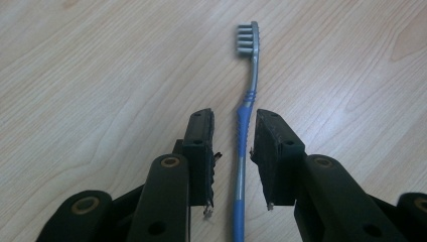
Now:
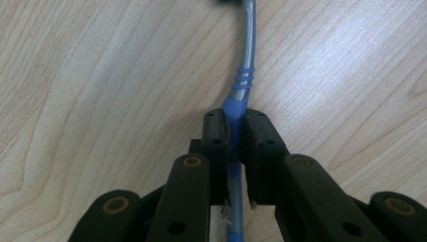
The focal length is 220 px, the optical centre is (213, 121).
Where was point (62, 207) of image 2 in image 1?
[116, 180]
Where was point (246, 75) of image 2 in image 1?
[252, 94]
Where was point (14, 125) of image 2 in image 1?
[100, 116]
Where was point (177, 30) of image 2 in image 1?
[214, 67]
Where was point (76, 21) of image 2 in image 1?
[157, 58]
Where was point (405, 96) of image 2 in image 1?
[343, 111]
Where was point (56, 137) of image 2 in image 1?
[126, 126]
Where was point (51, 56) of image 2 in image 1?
[138, 76]
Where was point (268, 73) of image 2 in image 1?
[265, 93]
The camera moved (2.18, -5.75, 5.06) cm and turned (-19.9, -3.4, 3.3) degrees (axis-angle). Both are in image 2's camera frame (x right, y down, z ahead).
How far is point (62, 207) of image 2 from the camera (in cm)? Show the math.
Same point in image 1: (116, 180)
Lens distortion: small
Corrected for the turn = (116, 180) rotated by (19.9, 3.4, -3.3) degrees = (135, 107)
Parallax in y = 107 - 207 = -100 px
Pixels from centre = 107 - 121 = -14 px
Depth = (focal length * move down - pixels from centre * move ahead) / parallax = (220 * (-5.75) - (-14) * 5.06) / (-100) = (-1265 - (-70.84)) / (-100) = -1194.16 / (-100) = 11.9 cm
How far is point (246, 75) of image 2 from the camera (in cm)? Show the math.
Same point in image 1: (252, 94)
Lens distortion: small
Corrected for the turn = (252, 94) rotated by (19.9, 3.4, -3.3) degrees = (267, 5)
Parallax in y = 5 - 75 = -70 px
Pixels from centre = 5 - 121 = -116 px
Depth = (focal length * move down - pixels from centre * move ahead) / parallax = (220 * (-5.75) - (-116) * 5.06) / (-70) = (-1265 - (-586.96)) / (-70) = -678.04 / (-70) = 9.7 cm
